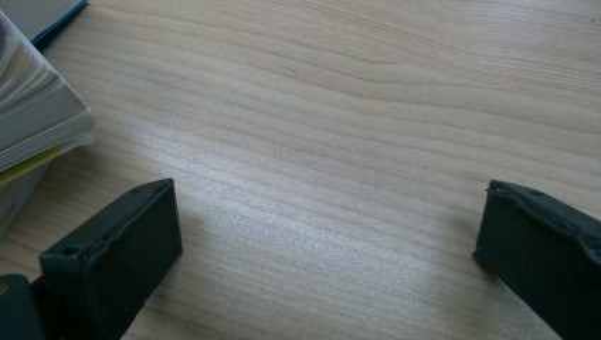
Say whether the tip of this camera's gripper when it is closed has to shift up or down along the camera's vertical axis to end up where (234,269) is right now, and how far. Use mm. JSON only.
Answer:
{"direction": "down", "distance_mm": 24}

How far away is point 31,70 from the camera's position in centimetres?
6.1

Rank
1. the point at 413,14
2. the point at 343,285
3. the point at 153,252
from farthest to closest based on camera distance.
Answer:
the point at 413,14 → the point at 343,285 → the point at 153,252

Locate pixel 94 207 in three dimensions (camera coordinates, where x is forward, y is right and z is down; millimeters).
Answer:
(102, -68, 13)

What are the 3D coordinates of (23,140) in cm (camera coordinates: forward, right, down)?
(6.8, -6.2, -0.6)

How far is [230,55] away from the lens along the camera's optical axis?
0.128 meters

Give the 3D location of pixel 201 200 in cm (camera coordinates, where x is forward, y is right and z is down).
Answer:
(10.2, -3.3, 1.0)

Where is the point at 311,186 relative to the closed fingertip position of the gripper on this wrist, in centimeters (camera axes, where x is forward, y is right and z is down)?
(-0.8, -0.5, -0.1)

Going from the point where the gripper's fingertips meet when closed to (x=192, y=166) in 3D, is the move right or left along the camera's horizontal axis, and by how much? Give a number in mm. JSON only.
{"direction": "left", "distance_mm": 46}

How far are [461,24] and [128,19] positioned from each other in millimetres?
149

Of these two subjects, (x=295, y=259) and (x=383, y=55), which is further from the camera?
(x=383, y=55)

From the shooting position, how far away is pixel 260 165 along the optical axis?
4.23 inches

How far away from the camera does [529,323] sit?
8.7 centimetres

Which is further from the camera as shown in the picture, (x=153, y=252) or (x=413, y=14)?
(x=413, y=14)

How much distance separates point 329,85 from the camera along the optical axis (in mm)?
121

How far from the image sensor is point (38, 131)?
69mm

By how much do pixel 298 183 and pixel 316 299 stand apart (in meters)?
0.037

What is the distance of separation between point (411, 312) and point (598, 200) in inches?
2.91

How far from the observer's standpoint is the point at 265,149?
0.110 meters

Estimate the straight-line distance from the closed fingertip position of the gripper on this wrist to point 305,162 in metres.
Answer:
0.012

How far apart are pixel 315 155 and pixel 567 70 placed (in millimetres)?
109

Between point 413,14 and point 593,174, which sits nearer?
point 593,174

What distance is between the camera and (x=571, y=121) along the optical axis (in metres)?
0.113

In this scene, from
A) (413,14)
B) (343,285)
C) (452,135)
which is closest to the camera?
(343,285)

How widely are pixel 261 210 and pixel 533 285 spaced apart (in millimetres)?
73

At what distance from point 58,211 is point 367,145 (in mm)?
107

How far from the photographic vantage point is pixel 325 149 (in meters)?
0.110
